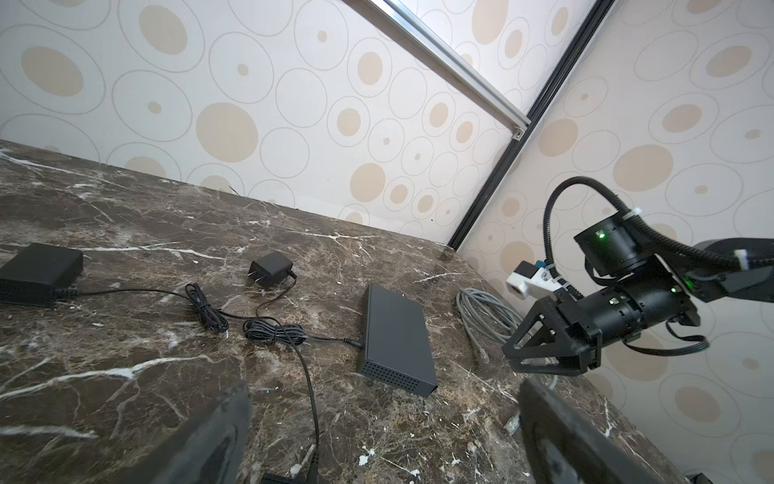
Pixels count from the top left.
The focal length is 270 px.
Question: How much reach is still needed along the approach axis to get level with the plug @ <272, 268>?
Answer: about 10.3 inches

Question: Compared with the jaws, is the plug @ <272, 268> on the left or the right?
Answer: left

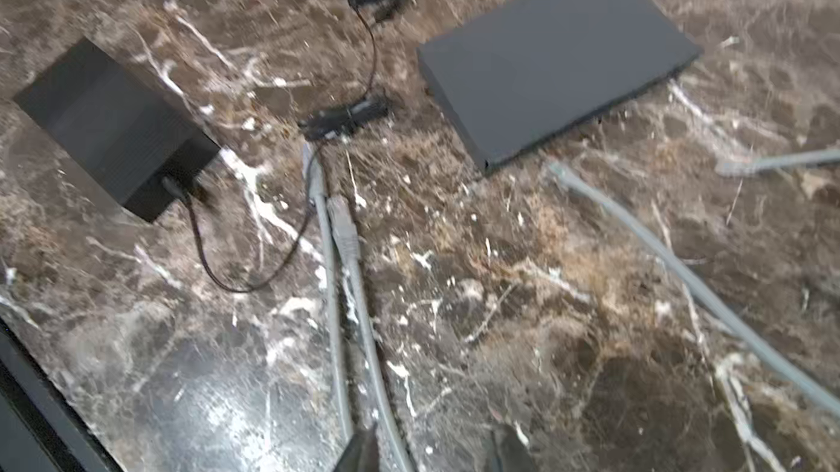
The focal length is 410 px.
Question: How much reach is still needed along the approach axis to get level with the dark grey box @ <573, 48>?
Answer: about 9.0 inches

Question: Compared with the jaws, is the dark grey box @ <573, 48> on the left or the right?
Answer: right

